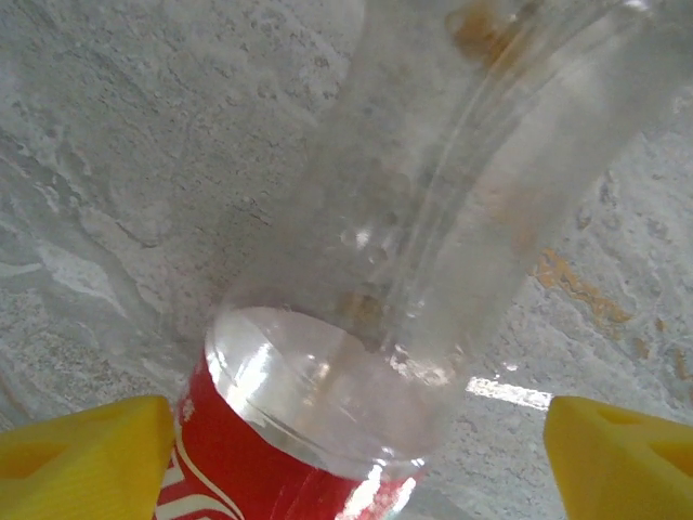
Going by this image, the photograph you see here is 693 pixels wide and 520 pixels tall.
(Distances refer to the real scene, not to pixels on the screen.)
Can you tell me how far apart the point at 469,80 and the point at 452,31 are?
0.01 m

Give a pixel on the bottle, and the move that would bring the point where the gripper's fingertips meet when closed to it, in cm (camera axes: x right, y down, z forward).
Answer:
(357,359), offset (0.1, -0.5, 3.9)

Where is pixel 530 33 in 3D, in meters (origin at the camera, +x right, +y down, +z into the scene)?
(0.048, -0.061, 0.113)

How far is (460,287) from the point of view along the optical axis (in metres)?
0.13

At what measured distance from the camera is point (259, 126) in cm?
12.0

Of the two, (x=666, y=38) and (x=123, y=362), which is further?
(x=123, y=362)

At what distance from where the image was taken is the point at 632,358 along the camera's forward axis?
0.463 ft

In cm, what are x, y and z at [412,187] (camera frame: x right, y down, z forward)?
(1.8, -2.1, 12.5)

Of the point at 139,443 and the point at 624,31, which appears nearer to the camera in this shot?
the point at 139,443

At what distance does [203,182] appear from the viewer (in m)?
0.12

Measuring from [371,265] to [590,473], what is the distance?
7.7cm

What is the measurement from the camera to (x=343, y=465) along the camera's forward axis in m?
0.08

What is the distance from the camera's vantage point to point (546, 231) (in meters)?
0.13

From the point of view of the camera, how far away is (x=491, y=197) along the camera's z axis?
126 millimetres

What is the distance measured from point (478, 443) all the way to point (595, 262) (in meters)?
0.07

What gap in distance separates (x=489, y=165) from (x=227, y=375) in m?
0.09

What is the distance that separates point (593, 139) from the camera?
0.12 m

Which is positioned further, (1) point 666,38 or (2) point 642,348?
(2) point 642,348
